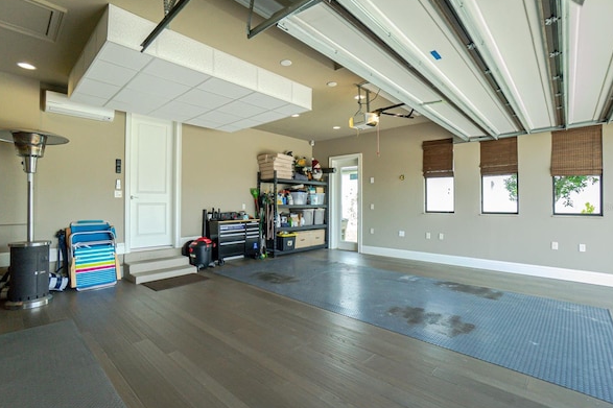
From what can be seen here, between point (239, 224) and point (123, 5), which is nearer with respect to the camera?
point (123, 5)

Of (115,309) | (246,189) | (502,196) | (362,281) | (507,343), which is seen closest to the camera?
(507,343)

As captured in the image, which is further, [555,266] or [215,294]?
[555,266]

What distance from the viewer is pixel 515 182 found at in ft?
17.2

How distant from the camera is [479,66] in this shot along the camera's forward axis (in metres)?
2.73

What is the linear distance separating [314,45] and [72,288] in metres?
4.40

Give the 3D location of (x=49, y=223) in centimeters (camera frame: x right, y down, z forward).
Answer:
(-368, 29, 419)

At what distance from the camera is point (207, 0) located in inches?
96.9

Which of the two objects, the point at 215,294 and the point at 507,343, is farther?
the point at 215,294

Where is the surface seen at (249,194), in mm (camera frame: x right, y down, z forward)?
(-1324, -213, 6748)

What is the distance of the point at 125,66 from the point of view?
300 cm

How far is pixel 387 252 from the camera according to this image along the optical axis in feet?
22.0

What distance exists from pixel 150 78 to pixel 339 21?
2.29 metres

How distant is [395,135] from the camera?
6635 millimetres

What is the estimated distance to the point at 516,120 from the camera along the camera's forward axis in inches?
172

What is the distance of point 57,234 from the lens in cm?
421

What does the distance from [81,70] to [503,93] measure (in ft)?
15.3

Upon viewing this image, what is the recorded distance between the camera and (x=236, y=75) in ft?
11.3

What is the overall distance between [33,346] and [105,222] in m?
2.51

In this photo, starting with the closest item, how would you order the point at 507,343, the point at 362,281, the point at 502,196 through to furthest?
the point at 507,343, the point at 362,281, the point at 502,196

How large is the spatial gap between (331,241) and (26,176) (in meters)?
6.15

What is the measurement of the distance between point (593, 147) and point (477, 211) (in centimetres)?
188

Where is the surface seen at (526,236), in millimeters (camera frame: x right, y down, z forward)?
(3858, 569, 5087)
